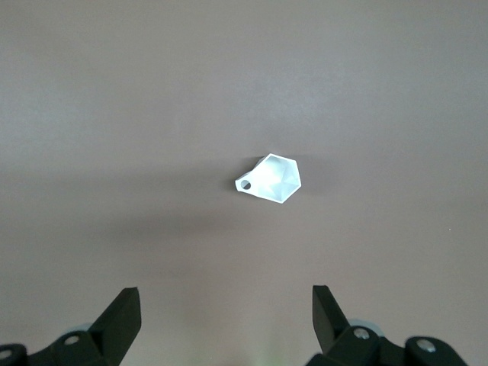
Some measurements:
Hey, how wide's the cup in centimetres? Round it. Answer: 10 cm
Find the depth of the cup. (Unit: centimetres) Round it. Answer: 57 cm
